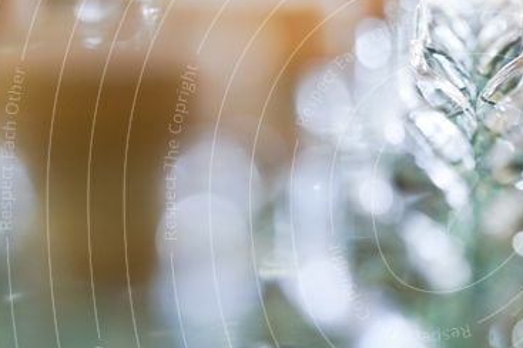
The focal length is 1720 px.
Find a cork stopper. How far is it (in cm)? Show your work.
Location: (106, 153)
Edges: (89, 281), (120, 50)
Apparent span = √((120 − 89)² + (281 − 50)²) = 233 px
Real span ≈ 3.8 cm
Distance from the camera = focal length × real span / apparent span = 1720 × 3.8 / 233 = 28.1 cm
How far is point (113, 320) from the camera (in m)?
0.280
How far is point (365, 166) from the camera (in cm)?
36.1
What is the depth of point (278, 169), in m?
0.316
